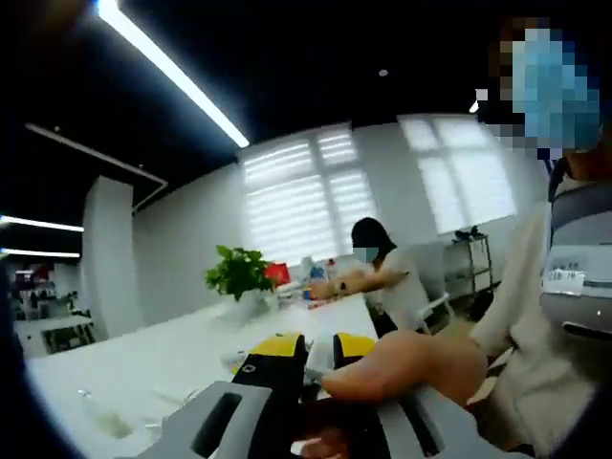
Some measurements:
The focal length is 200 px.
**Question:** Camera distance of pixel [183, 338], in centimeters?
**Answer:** Looks like 58.6 cm.

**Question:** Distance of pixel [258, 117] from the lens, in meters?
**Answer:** I'd estimate 2.094 m.

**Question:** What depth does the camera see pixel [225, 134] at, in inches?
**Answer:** Depth: 85.8 in.

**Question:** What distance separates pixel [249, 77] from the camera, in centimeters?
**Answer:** That's 146.6 cm.

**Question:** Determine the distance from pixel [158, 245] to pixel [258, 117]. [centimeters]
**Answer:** 247.0 cm or so.

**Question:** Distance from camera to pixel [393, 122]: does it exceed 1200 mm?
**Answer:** yes

